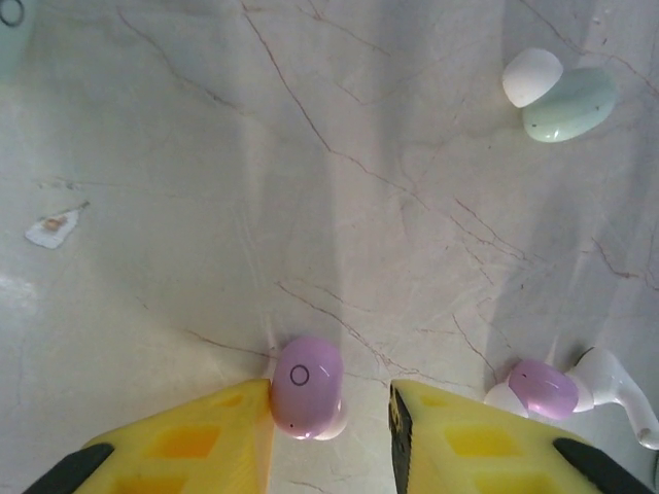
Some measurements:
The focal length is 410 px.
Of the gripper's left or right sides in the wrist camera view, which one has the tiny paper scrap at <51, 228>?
left
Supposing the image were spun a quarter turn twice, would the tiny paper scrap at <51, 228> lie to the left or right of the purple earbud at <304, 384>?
right
